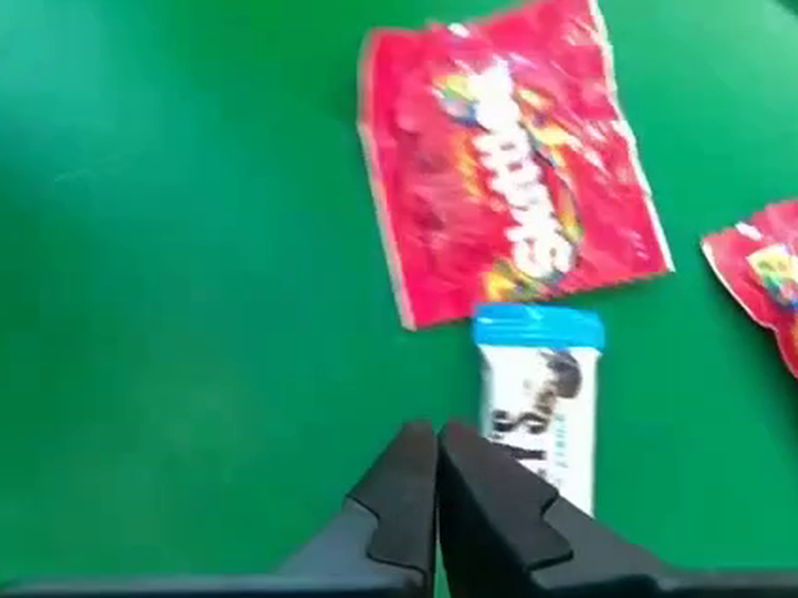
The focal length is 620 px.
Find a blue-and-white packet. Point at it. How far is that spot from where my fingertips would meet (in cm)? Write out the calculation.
Where the fingertips would meet: at (444, 444), depth: about 10.9 cm
Blue-and-white packet: at (531, 397), depth: about 16.0 cm
Ahead = object depth - fingertip depth = 16.0 - 10.9 = 5.1 cm
Right of the fingertips: about 2.8 cm
Down from the fingertips: about -0.4 cm
Distance = sqrt(ahead^2 + right^2 + down^2) = sqrt(5.1^2 + 2.8^2 + (-0.4)^2) = 5.8 cm
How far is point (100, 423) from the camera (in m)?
0.161
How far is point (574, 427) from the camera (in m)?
0.160
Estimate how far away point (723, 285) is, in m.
0.167
